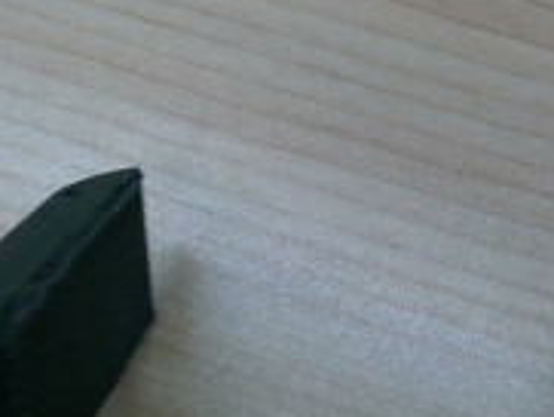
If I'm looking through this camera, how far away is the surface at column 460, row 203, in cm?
10.7

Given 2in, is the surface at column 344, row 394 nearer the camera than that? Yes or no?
no

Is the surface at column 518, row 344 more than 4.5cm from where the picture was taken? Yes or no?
yes

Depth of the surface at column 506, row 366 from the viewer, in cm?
9.7

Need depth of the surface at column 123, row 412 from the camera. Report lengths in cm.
10.1

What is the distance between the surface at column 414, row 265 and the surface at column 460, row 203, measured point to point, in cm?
1.3

